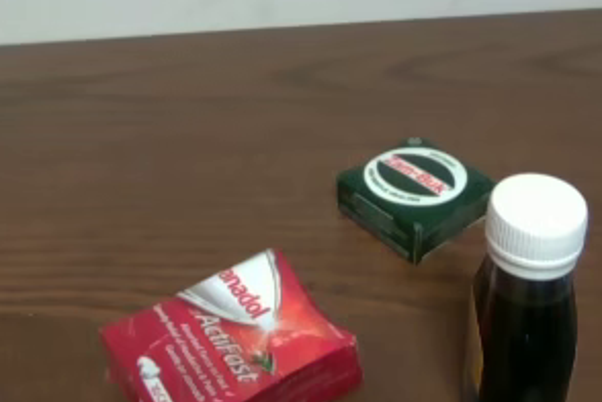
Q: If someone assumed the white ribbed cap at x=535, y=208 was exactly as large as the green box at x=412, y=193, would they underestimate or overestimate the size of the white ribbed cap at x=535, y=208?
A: Overestimate.
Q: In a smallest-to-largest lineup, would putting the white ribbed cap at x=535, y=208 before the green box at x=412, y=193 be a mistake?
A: No.
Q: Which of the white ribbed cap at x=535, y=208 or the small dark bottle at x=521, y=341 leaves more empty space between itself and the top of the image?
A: The small dark bottle.
